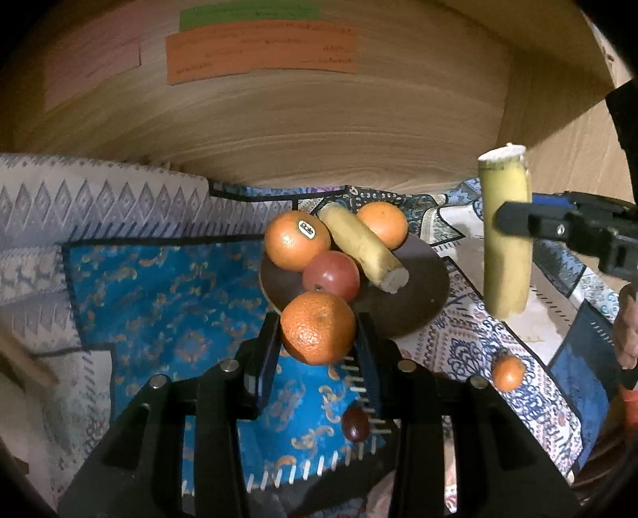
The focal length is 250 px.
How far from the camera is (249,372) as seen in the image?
0.07 m

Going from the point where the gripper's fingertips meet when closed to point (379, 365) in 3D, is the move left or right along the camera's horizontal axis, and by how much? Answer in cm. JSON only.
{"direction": "right", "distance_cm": 2.1}

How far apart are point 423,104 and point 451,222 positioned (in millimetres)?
194

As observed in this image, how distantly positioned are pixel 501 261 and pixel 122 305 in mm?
292

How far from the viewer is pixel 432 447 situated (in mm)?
41

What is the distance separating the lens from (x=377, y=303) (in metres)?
0.22

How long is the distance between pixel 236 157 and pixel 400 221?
201mm

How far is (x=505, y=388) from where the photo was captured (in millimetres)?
141

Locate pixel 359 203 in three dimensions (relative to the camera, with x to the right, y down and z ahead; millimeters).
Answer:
(55, -74, 330)

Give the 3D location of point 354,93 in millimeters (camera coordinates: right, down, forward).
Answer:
(42, -193, 239)

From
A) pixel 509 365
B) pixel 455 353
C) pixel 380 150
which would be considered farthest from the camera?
pixel 380 150

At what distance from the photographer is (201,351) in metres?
0.18

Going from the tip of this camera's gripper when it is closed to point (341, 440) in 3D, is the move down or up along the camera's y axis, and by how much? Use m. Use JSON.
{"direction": "down", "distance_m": 0.095}

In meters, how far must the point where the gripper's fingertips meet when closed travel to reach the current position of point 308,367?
0.07

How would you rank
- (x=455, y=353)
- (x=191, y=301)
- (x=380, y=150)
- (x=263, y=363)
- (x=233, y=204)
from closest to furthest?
1. (x=263, y=363)
2. (x=455, y=353)
3. (x=191, y=301)
4. (x=233, y=204)
5. (x=380, y=150)

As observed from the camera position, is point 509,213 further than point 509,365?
No

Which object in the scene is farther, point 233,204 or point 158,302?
point 233,204

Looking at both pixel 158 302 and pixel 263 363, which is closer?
pixel 263 363

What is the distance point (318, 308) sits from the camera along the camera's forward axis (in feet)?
0.35

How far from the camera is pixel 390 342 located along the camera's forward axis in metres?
0.09

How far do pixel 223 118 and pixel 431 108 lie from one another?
0.897 feet

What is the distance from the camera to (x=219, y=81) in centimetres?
18.8

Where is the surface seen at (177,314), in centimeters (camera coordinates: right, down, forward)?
(-13.5, 5.5, 20.3)

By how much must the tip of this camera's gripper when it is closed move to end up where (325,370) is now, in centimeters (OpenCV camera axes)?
(0.5, 5.6, 5.1)

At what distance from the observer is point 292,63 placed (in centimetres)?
19.8

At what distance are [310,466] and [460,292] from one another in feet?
0.75

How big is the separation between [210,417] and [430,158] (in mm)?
400
